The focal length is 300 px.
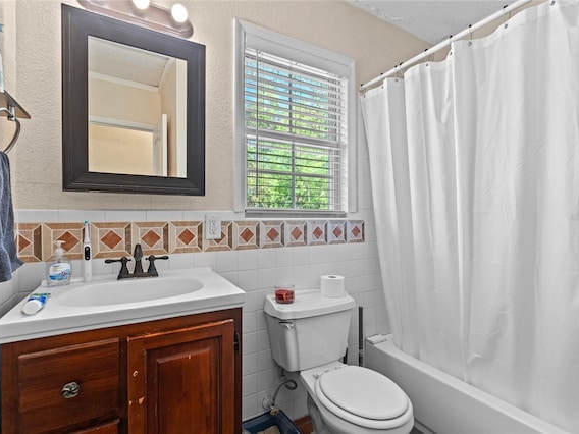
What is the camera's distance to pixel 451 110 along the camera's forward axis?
151cm

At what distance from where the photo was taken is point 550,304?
1.20m

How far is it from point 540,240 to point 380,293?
3.43 ft

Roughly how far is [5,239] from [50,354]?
0.37 m

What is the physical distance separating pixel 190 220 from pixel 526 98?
151cm

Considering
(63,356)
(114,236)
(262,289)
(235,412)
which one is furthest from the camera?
(262,289)

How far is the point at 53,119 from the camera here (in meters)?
1.18

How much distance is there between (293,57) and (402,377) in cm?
193

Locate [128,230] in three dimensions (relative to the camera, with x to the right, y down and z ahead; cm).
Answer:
(-71, 6, 131)

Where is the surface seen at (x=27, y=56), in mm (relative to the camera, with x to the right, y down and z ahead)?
(-1016, -621, 1142)

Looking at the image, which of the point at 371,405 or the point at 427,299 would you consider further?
the point at 427,299

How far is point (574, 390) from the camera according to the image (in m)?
1.16

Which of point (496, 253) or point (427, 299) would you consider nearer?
point (496, 253)

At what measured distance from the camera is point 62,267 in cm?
112

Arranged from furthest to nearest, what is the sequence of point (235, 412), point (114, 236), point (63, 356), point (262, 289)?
point (262, 289)
point (114, 236)
point (235, 412)
point (63, 356)

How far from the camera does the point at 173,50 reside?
137cm

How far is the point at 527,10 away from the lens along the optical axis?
1205 millimetres

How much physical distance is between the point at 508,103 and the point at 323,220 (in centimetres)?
103

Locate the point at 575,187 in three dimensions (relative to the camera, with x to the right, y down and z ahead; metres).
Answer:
(1.01, -0.10, 1.11)

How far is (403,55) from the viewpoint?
2.23m

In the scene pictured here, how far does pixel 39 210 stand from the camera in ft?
3.82

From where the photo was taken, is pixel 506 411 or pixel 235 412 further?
pixel 506 411

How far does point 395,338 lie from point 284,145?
4.47 feet
